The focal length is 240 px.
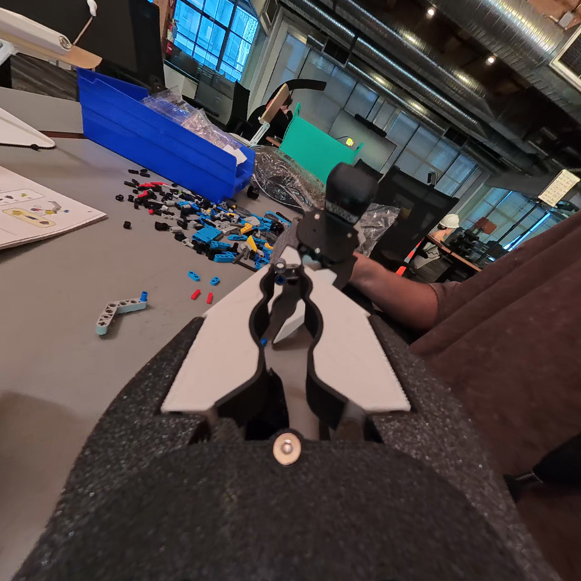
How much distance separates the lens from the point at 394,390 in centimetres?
6.8

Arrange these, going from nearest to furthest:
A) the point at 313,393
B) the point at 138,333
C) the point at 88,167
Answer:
the point at 313,393 < the point at 138,333 < the point at 88,167

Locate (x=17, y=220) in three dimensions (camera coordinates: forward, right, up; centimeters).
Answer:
(22.6, -25.3, 6.5)

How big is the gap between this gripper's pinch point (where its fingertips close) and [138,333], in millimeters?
146

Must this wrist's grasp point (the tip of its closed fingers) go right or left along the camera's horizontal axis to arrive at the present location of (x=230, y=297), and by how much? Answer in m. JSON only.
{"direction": "left", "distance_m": 0.026}

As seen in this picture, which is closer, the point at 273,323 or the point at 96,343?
the point at 96,343

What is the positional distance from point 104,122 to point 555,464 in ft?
2.39

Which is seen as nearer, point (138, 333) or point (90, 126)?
point (138, 333)

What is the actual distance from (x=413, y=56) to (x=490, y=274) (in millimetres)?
5581

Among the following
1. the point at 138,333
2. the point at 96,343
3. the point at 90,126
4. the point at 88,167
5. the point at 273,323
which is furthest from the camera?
the point at 90,126

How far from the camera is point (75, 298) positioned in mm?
200

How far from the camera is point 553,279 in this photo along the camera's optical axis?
26.2 cm

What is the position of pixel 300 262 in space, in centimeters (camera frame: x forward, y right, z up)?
(27.2, 1.1, 3.2)

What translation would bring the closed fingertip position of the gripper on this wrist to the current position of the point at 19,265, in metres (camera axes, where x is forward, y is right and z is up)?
(0.047, -0.222, 0.006)

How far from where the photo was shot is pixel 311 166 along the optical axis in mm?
1342

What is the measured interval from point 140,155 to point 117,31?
0.16 m

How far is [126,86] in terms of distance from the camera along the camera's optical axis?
497 millimetres

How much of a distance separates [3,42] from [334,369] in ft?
1.72

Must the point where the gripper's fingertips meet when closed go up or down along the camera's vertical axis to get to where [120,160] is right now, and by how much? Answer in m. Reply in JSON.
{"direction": "up", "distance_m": 0.225}

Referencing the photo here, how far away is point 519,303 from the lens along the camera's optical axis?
0.907 feet

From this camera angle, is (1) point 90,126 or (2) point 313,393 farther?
(1) point 90,126

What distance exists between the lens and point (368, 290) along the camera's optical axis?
1.338 ft

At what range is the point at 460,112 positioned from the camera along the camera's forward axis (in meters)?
4.57

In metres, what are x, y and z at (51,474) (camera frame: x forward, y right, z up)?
(0.122, -0.120, -0.093)

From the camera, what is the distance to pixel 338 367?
0.07 meters

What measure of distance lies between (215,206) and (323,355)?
468 millimetres

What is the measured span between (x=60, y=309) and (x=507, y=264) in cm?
51.1
